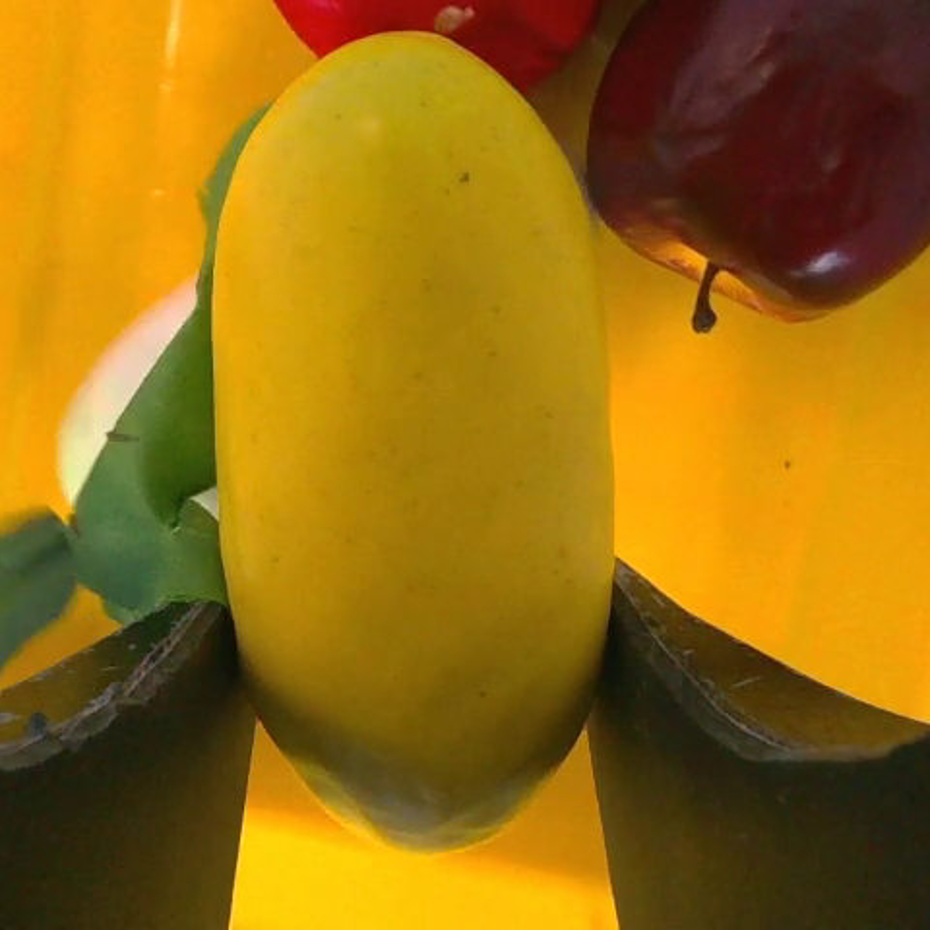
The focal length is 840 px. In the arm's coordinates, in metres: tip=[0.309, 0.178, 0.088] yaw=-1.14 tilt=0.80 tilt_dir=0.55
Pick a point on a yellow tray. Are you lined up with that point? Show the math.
Yellow tray: pixel (837, 444)
Spot straight below the gripper: (422, 564)
Offset right in the picture: about 0.094 m
Offset up in the picture: about 0.018 m
Picture right, in the arm's axes = (cos(yaw), sin(yaw)) = (cos(-1.14), sin(-1.14)) = (0.418, -0.909)
Picture up, in the arm's axes = (-sin(yaw), cos(yaw)) = (0.909, 0.418)
Move = offset right * picture right + offset up * picture up = 0.094 * (0.418, -0.909) + 0.018 * (0.909, 0.418) = (0.056, -0.078) m
Target = tip + move = (0.309, 0.178) + (0.056, -0.078) = (0.365, 0.100) m
Length of the move = sqrt(0.056^2 + (-0.078)^2) = 0.096 m
Lined up (within 0.02 m)? 0.096 >= 0.02, so no
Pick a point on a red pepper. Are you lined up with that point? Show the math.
Red pepper: pixel (512, 39)
Spot straight below the gripper: (422, 564)
Offset right in the picture: about 0.014 m
Offset up in the picture: about 0.105 m
Picture right, in the arm's axes = (cos(yaw), sin(yaw)) = (cos(-1.14), sin(-1.14)) = (0.418, -0.909)
Picture up, in the arm's axes = (-sin(yaw), cos(yaw)) = (0.909, 0.418)
Move = offset right * picture right + offset up * picture up = 0.014 * (0.418, -0.909) + 0.105 * (0.909, 0.418) = (0.101, 0.031) m
Target = tip + move = (0.309, 0.178) + (0.101, 0.031) = (0.410, 0.209) m
Length of the move = sqrt(0.101^2 + 0.031^2) = 0.106 m
Lined up (within 0.02 m)? 0.106 >= 0.02, so no
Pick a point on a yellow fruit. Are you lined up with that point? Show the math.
Yellow fruit: pixel (415, 450)
Spot straight below the gripper: (422, 564)
Offset right in the picture: about 0.006 m
Offset up in the picture: about 0.025 m
Picture right, in the arm's axes = (cos(yaw), sin(yaw)) = (cos(-1.14), sin(-1.14)) = (0.418, -0.909)
Picture up, in the arm's axes = (-sin(yaw), cos(yaw)) = (0.909, 0.418)
Move = offset right * picture right + offset up * picture up = 0.006 * (0.418, -0.909) + 0.025 * (0.909, 0.418) = (0.025, 0.005) m
Target = tip + move = (0.309, 0.178) + (0.025, 0.005) = (0.334, 0.183) m
Length of the move = sqrt(0.025^2 + 0.005^2) = 0.025 m
Lined up (within 0.02 m)? 0.025 >= 0.02, so no
